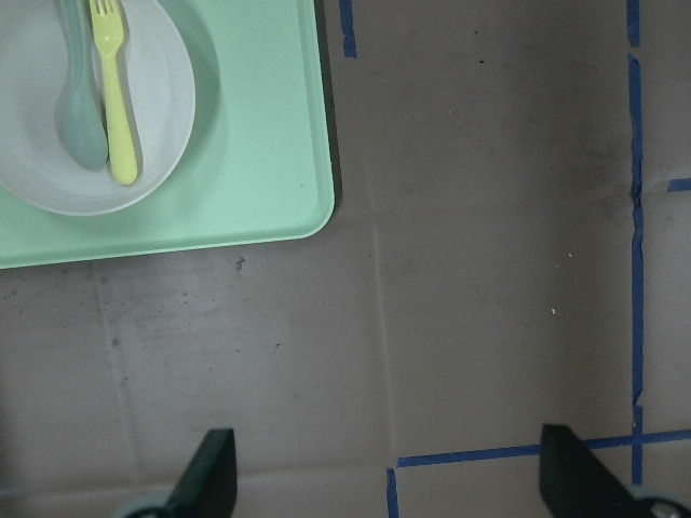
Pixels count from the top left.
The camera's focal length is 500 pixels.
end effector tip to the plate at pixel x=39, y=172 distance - 41.2cm
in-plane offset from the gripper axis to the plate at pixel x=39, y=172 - left 28.0cm / up 10.2cm
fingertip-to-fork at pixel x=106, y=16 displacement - left 20.8cm / up 22.6cm / forward 27.1cm
